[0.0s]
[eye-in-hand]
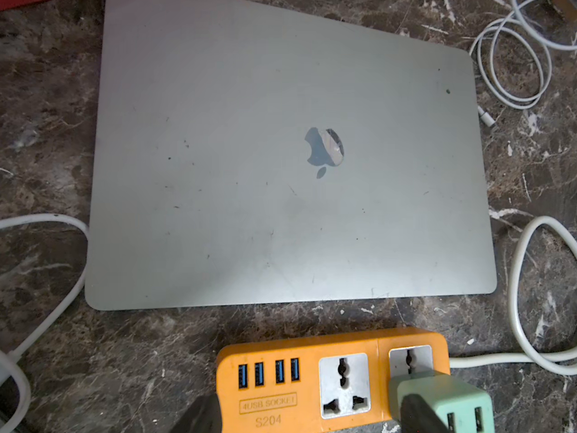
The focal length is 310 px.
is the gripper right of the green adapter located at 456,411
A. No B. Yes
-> A
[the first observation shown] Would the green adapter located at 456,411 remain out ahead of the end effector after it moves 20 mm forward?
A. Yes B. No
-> A
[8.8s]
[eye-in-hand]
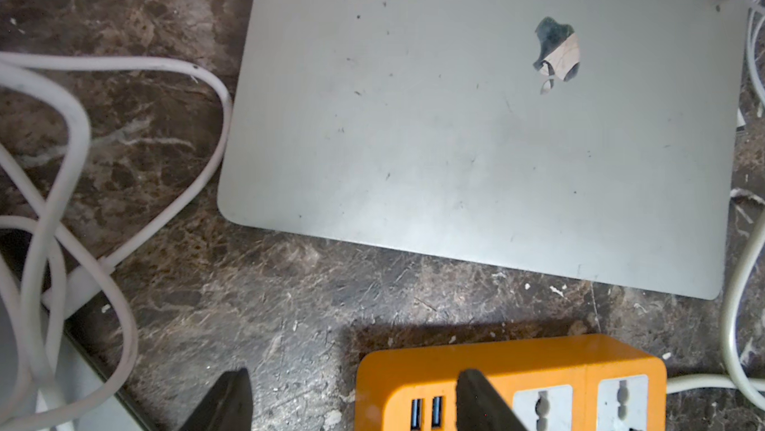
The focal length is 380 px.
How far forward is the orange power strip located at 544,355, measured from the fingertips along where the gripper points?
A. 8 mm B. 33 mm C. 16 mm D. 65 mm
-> D
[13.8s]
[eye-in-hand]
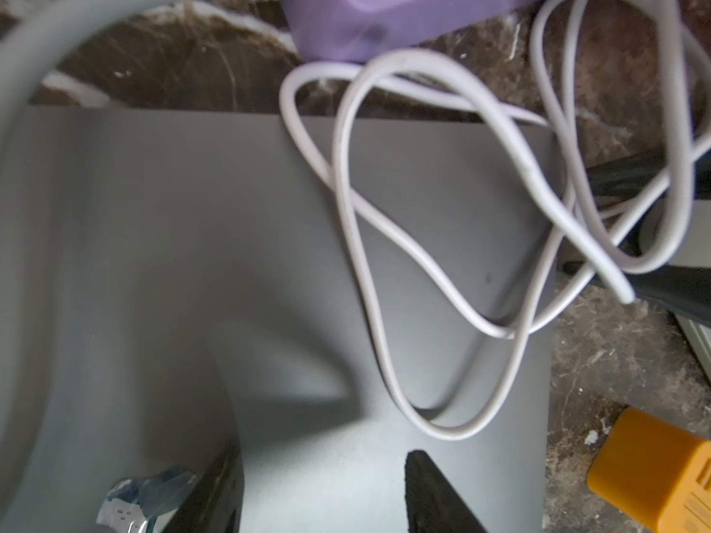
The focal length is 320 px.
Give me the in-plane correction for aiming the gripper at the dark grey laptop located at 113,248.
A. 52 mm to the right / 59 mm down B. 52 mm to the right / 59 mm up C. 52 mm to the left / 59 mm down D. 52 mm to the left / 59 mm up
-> D
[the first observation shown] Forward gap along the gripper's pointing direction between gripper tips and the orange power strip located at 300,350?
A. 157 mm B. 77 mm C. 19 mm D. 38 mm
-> B
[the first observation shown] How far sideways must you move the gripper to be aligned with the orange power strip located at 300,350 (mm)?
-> 4 mm to the left.
